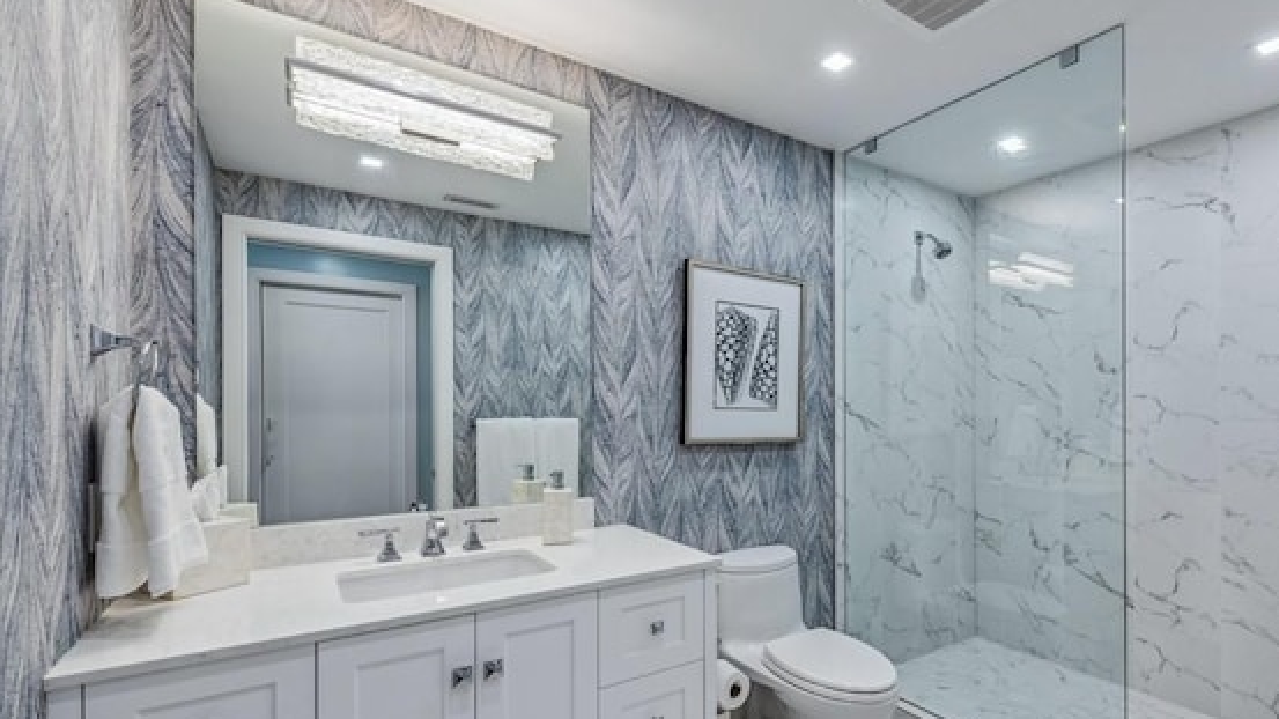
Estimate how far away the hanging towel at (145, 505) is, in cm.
121.8
